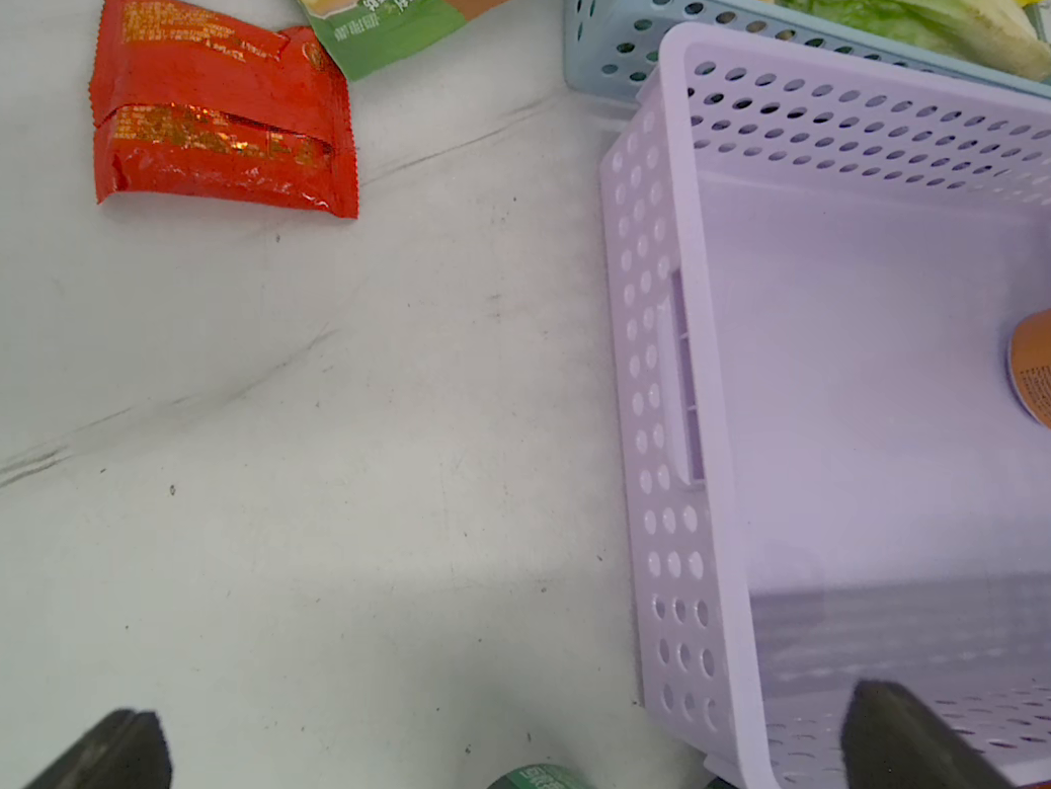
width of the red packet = 9.8 centimetres
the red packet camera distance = 25.9 centimetres
